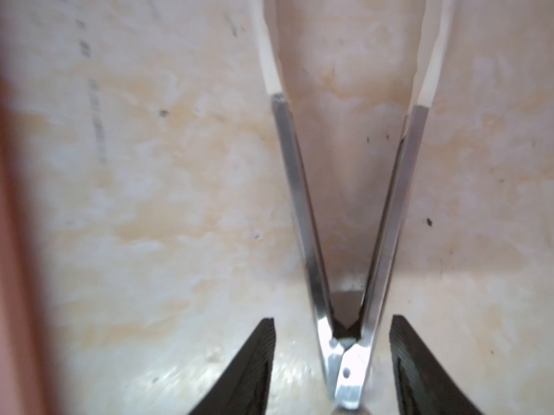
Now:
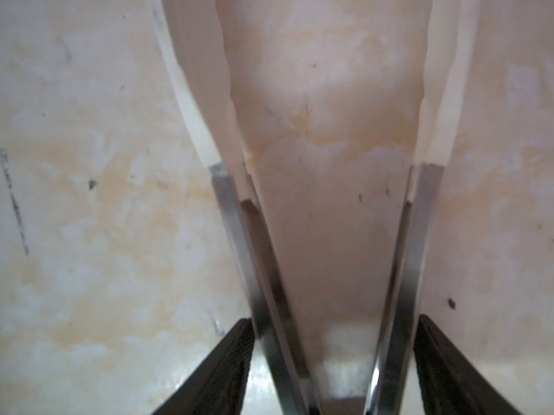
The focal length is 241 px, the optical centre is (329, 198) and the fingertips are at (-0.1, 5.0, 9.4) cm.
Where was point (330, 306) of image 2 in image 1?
[340, 219]
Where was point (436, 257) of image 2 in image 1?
[419, 188]
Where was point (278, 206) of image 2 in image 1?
[308, 140]
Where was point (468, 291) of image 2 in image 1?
[441, 213]
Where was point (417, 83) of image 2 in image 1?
[412, 62]
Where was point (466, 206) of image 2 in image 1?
[442, 151]
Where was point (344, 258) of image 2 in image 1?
[354, 183]
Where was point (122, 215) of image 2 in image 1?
[186, 139]
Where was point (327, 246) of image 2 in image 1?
[342, 173]
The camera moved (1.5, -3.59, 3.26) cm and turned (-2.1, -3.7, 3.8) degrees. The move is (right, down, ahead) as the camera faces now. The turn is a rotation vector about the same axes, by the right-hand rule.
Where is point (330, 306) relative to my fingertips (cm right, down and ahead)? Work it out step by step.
Match in image 1: (340, 219)
Lens distortion: small
Corrected for the turn = (340, 219) rotated by (2.1, 3.7, -3.8) degrees = (357, 209)
Parallax in y = 209 - 306 = -97 px
Pixels from centre = 209 - 198 = 11 px
Depth = (focal length × move down - pixels from centre × move ahead) / parallax = (241 × (-3.59) - 11 × 3.26) / (-97) = (-865.19 - 35.86) / (-97) = -901.05 / (-97) = 9.3 cm
Right of the camera ≈ 0.0 cm
Down from the camera ≈ 3.9 cm
From the fingertips = (right, down, depth) - fingertips = (0.0, 3.9, 9.3) - (-0.1, 5.0, 9.4) = (0.1, -1.1, -0.1) cm
Between the fingers? maybe
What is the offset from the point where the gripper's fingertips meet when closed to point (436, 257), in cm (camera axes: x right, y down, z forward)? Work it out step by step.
Match in image 1: (419, 188)
Lens distortion: small
Corrected for the turn = (419, 188) rotated by (2.1, 3.7, -3.8) degrees = (436, 172)
Parallax in y = 172 - 257 = -85 px
Pixels from centre = 172 - 198 = -26 px
Depth = (focal length × move down - pixels from centre × move ahead) / parallax = (241 × (-3.59) - (-26) × 3.26) / (-85) = (-865.19 - (-84.76)) / (-85) = -780.43 / (-85) = 9.2 cm
Right of the camera = (x - centre x) × depth / focal length = (436 - 329) × 9.2 / 241 = 4.1 cm
Down from the camera = (y - centre y) × depth / focal length = (257 - 198) × 9.2 / 241 = 2.3 cm
From the fingertips = (right, down, depth) - fingertips = (4.1, 2.3, 9.2) - (-0.1, 5.0, 9.4) = (4.2, -2.7, -0.2) cm
Between the fingers? no
